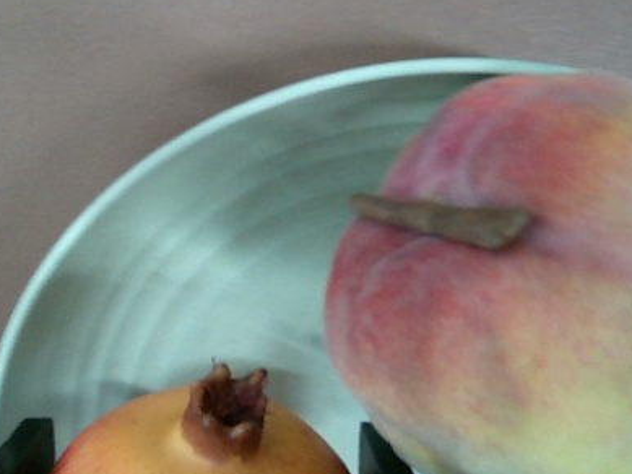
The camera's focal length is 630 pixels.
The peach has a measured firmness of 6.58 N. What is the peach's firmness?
The peach's firmness is 6.58 N.
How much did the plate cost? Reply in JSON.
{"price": null, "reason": "can't tell from the photo"}
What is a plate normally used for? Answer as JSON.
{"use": "holding or serving food"}
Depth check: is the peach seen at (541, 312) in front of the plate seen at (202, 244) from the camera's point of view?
yep
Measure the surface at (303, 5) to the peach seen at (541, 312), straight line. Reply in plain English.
Straight-line distance, the surface at (303, 5) to the peach seen at (541, 312): 8.9 centimeters.
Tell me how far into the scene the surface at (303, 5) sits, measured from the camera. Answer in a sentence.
The depth of the surface at (303, 5) is 14.6 centimeters.
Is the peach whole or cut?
Whole, as far as visible
